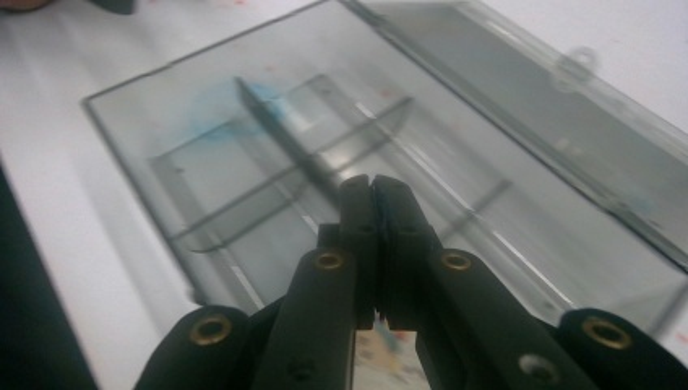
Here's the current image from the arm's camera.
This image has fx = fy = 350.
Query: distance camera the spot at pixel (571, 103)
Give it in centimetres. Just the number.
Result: 20.6
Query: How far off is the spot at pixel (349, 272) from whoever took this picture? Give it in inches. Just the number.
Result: 2.7
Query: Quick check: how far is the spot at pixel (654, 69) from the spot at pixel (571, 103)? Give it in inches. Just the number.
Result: 2.9
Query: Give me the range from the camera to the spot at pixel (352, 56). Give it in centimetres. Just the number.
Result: 21.5
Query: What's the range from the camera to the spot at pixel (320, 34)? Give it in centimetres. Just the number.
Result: 22.4
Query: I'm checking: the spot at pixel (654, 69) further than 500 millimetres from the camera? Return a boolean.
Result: false
